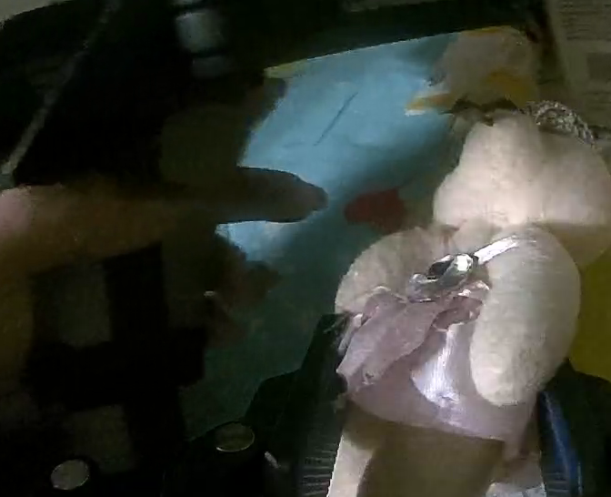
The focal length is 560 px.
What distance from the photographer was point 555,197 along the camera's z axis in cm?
10.7

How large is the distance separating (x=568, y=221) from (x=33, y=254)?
0.106 meters

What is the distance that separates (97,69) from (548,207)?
9.1cm

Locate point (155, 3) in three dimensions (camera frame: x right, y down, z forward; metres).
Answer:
(-0.029, -0.043, 0.093)

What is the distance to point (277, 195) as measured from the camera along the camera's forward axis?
0.513 ft

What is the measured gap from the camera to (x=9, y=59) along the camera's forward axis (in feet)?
0.278

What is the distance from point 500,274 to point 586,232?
0.079 ft

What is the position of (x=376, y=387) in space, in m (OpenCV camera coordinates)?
(0.012, 0.025, 0.099)

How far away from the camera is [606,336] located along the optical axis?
132 millimetres

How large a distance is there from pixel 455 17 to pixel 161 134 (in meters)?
0.069

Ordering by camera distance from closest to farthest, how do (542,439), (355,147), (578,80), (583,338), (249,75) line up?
(542,439) → (249,75) → (583,338) → (578,80) → (355,147)

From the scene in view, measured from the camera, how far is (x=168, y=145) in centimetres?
10.6

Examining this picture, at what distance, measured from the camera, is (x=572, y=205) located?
10.5cm

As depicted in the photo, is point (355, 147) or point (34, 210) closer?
point (34, 210)

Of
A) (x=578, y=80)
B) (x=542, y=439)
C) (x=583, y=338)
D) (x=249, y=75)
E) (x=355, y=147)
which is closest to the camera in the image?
(x=542, y=439)

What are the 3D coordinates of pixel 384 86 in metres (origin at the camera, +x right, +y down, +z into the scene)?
(0.036, -0.076, 0.254)

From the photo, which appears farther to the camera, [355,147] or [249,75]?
[355,147]

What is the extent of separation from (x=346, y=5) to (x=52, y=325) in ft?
0.295

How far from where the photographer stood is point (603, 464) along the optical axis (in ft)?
0.221

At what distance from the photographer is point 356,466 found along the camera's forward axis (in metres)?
0.102

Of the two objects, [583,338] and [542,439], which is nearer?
[542,439]

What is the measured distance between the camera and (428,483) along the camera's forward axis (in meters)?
0.094
